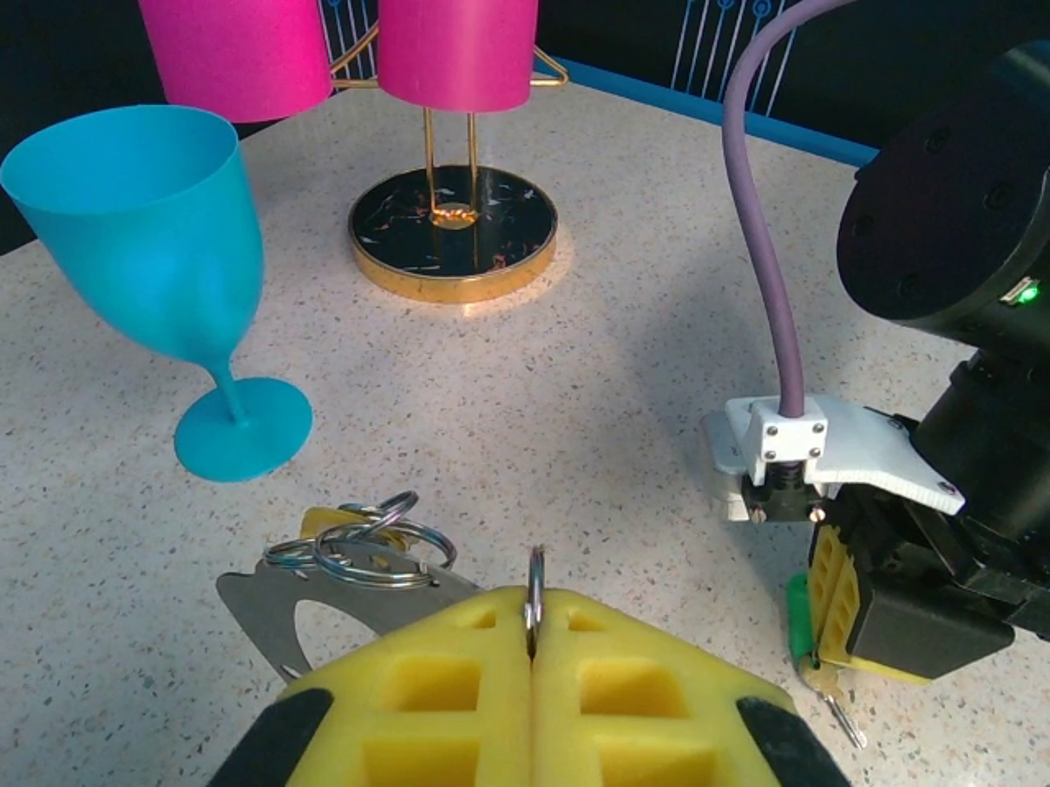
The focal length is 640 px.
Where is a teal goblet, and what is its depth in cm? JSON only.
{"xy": [166, 271], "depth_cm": 24.1}
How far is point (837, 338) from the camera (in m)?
0.426
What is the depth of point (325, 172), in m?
0.551
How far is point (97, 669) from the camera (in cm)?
27.2
